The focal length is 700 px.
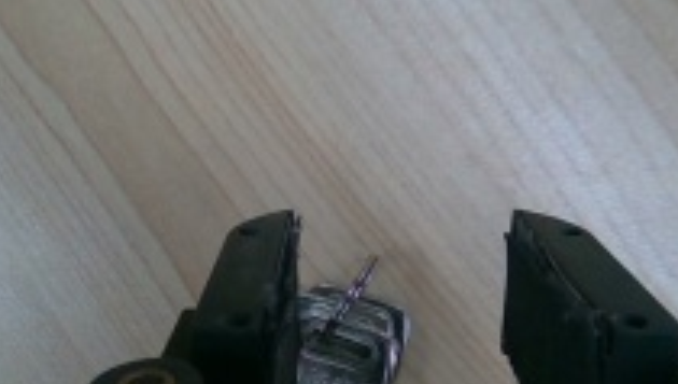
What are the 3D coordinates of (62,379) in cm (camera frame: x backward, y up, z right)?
(-15.5, -4.2, -6.2)

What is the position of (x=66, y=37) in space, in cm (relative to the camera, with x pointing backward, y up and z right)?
(-15.9, 3.4, -6.1)

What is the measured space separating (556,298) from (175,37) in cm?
10.7

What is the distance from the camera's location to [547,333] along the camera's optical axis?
3.46 inches

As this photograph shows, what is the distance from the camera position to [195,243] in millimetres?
155

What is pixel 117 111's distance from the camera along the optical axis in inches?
6.18

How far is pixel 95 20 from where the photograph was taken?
0.158 metres

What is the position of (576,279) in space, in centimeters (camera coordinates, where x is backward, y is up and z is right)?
(-8.2, -1.0, 2.8)

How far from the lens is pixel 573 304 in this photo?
79mm

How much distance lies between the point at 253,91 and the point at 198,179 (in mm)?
23

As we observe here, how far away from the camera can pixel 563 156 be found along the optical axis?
151 millimetres

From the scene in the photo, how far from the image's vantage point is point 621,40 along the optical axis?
151 mm

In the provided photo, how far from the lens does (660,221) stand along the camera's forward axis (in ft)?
0.488

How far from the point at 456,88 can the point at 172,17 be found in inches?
2.53

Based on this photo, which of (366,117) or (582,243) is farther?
(366,117)

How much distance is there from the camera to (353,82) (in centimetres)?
15.4

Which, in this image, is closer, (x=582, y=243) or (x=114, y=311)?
(x=582, y=243)

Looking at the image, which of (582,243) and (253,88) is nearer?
(582,243)

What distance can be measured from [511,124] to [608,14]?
31 mm

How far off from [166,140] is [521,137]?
0.254ft
